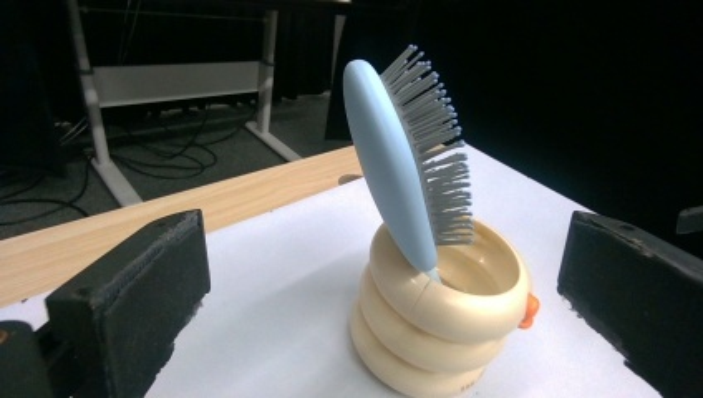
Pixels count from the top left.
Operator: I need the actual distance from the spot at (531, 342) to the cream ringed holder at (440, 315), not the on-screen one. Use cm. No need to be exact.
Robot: About 16 cm.
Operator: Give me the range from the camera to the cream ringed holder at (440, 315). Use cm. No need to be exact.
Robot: It's about 19 cm away.
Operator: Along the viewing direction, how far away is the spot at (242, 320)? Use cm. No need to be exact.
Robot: The spot at (242, 320) sits about 26 cm away.
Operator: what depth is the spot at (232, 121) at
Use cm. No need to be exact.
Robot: About 193 cm from the camera.
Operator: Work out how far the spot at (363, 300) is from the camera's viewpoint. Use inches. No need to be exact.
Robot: Looks like 9 in.
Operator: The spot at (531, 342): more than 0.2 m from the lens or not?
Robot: yes
